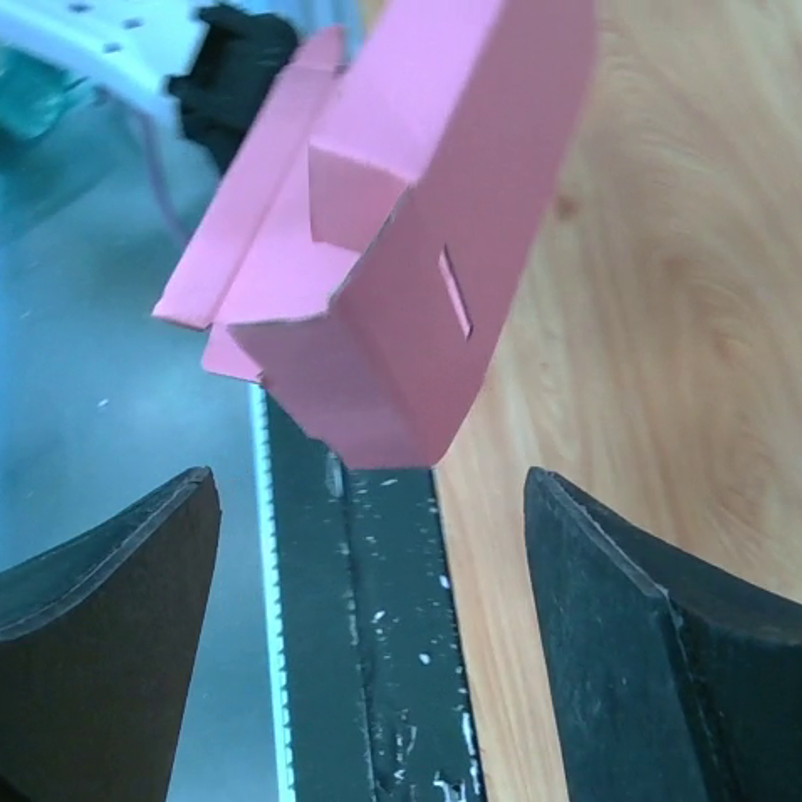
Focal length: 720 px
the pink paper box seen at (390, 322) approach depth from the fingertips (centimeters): 2
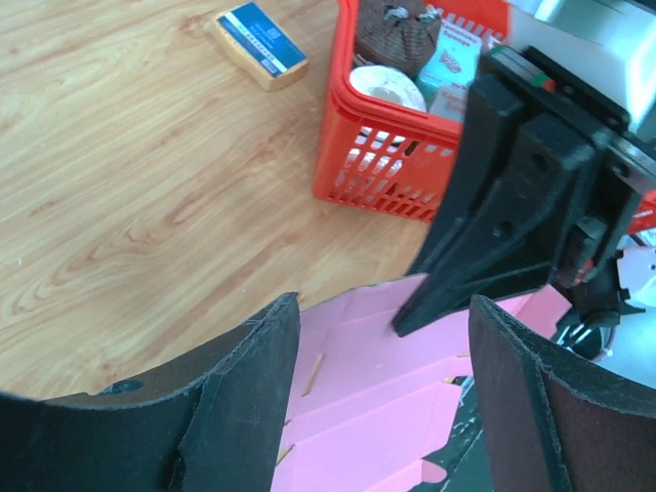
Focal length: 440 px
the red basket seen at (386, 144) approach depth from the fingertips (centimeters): 24
